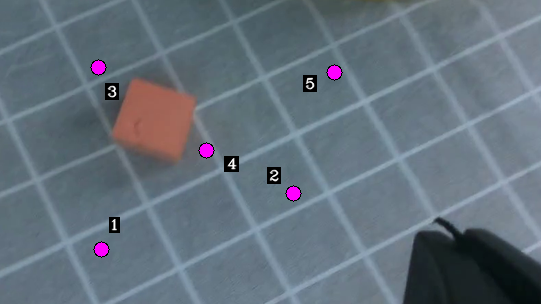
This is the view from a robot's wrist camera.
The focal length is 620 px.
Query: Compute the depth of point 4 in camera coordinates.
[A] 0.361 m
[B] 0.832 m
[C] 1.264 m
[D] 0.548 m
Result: [A] 0.361 m
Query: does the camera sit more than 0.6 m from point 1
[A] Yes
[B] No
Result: [B] No
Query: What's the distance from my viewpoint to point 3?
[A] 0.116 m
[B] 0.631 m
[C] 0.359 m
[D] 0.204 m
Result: [C] 0.359 m
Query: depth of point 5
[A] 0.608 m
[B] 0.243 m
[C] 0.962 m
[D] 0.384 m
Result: [D] 0.384 m
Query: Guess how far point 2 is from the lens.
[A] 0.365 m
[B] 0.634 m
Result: [A] 0.365 m
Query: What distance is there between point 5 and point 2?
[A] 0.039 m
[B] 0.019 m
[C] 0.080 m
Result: [C] 0.080 m
